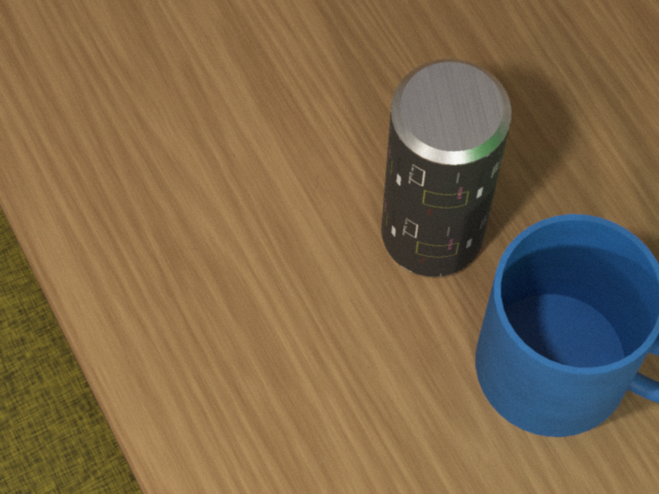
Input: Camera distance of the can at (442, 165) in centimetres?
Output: 67.0 centimetres
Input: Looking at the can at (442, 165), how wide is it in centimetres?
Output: 5.2 centimetres
